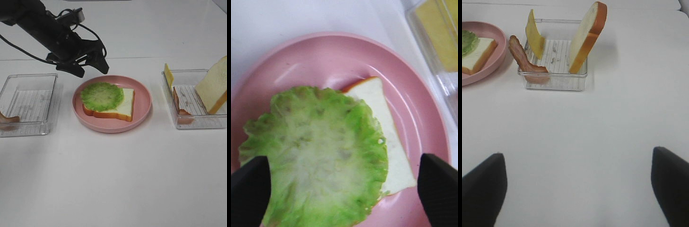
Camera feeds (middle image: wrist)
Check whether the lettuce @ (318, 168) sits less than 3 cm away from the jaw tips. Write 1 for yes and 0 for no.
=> 0
